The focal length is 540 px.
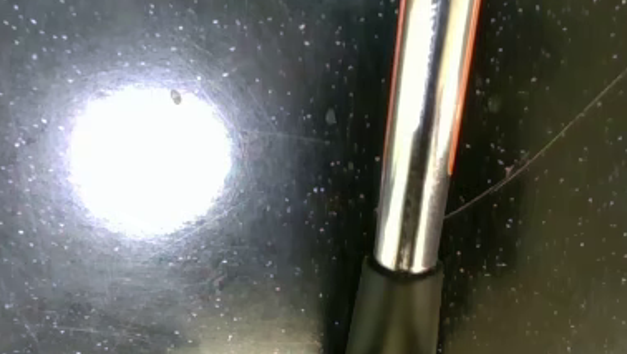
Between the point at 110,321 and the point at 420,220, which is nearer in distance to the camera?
the point at 420,220

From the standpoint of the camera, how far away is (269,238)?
0.094 meters

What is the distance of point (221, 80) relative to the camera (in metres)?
0.087

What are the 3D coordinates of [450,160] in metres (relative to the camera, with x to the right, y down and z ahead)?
(0.021, -0.002, 0.080)

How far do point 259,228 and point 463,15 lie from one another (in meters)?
0.047

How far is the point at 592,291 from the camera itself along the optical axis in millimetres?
90

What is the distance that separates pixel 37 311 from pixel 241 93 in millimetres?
57

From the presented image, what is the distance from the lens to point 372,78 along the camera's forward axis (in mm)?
84

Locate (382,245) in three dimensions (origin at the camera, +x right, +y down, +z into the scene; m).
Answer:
(0.011, 0.011, 0.086)

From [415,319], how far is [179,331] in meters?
0.045

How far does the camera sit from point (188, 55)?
0.086 metres

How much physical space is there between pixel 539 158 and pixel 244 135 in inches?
1.86

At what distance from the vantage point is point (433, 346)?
8.8 cm

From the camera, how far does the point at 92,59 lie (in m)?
0.088

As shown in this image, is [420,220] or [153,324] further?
[153,324]

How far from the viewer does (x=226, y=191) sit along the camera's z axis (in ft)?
0.303

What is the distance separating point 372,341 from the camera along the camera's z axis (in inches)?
3.37

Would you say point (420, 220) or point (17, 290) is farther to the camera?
point (17, 290)

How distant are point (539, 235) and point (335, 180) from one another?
3.6 cm

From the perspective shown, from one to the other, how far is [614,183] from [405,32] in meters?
0.042

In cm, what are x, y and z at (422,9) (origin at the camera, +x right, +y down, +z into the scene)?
(1.5, -2.2, 7.4)
